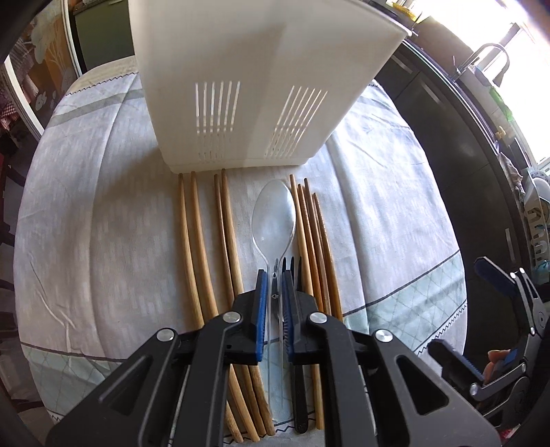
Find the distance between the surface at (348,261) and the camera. 18.3 centimetres
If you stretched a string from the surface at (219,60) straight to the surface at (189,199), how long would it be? 11.4 centimetres
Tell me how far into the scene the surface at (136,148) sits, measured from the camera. 16.5 centimetres
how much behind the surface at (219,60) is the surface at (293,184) 11.4 centimetres
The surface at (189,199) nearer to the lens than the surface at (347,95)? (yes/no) No
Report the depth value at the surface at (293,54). 7.7 centimetres
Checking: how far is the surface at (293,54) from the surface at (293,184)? 12.0 centimetres
